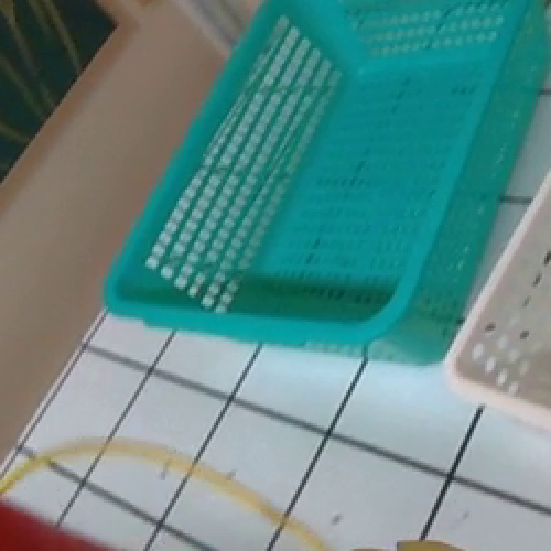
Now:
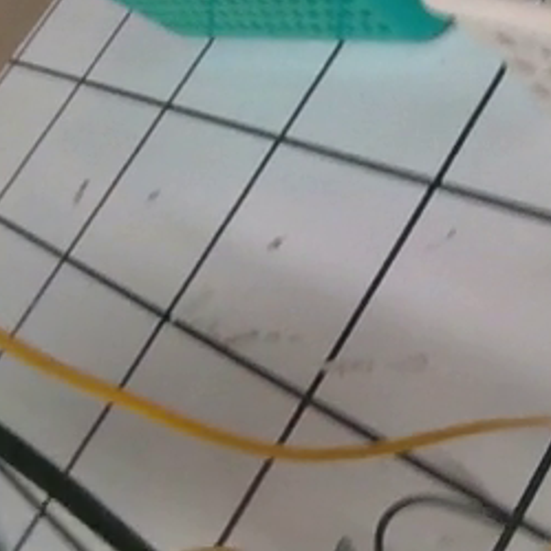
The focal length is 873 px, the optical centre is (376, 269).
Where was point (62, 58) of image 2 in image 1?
[130, 347]
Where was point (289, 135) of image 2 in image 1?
[335, 432]
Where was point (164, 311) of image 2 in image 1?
out of view
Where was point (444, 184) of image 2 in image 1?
[456, 477]
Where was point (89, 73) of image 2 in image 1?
[157, 364]
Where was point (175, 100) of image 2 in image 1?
[237, 394]
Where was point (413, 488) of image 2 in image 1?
out of view
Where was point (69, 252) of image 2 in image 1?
[163, 520]
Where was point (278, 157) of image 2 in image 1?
[329, 449]
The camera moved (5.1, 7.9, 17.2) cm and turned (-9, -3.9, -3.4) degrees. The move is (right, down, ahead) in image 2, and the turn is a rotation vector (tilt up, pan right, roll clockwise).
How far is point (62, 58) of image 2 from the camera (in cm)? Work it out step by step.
Match in image 1: (130, 347)
Lens distortion: small
Without the rotation = (130, 347) rotated by (9, 3.9, 3.4) degrees = (193, 197)
Shift in y = 197 - 58 = 139 px
Pixels from centre = 197 - 269 = -72 px
Depth = (focal length × move down - pixels from centre × move ahead) / shift = (873 × 7.9 - (-72) × 17.2) / 139 = (6896.7 - (-1238.4)) / 139 = 8135.1 / 139 = 58.5 cm
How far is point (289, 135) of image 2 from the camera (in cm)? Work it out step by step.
Match in image 1: (335, 432)
Lens distortion: small
Without the rotation = (335, 432) rotated by (9, 3.9, 3.4) degrees = (389, 292)
Shift in y = 292 - 135 = 157 px
Pixels from centre = 292 - 269 = 23 px
Depth = (focal length × move down - pixels from centre × move ahead) / shift = (873 × 7.9 - 23 × 17.2) / 157 = (6896.7 - 395.6) / 157 = 6501.1 / 157 = 41.4 cm
